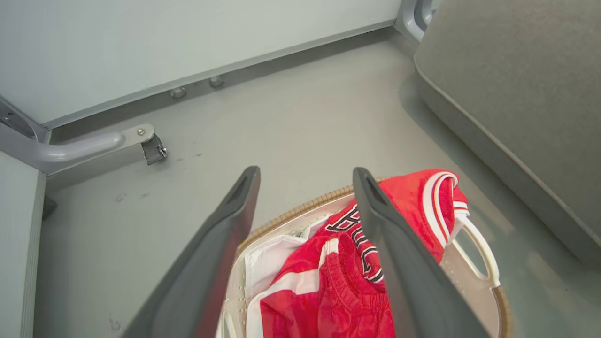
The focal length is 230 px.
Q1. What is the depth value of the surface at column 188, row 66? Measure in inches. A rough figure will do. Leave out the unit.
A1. 20

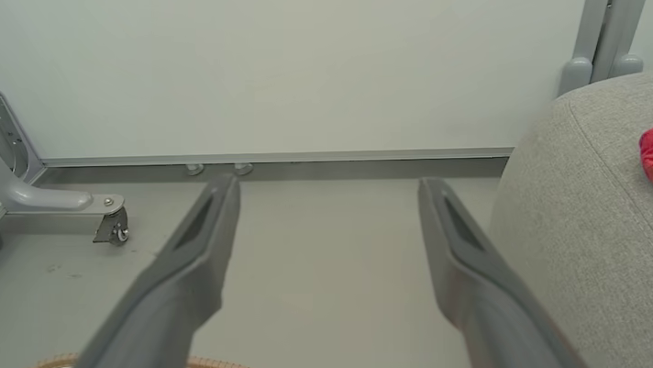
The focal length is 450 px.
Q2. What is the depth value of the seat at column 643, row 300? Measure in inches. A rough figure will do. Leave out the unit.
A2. 10

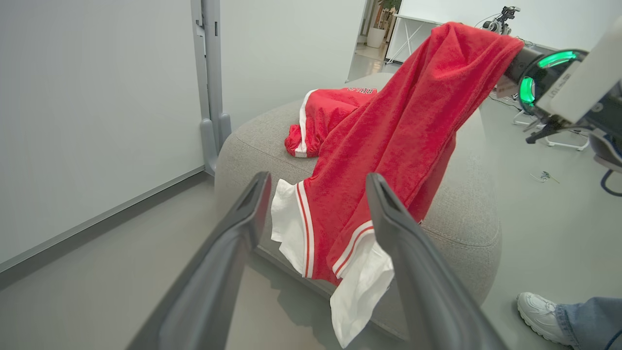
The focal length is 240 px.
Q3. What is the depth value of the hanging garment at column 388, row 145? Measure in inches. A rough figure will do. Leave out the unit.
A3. 10

